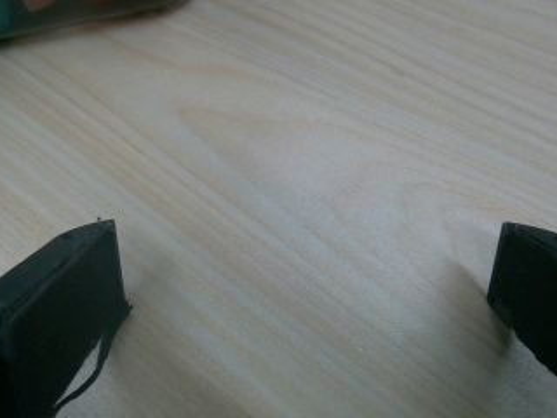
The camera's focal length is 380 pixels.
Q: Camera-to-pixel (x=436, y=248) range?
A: 0.104m
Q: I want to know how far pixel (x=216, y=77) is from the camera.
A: 0.132m
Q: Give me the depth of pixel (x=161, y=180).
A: 0.113m
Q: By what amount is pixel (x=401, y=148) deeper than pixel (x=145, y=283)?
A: 0.021m
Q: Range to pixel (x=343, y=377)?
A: 0.089m
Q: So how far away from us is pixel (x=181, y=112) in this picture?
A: 0.125m
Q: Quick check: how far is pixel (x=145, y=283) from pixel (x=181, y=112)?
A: 0.058m
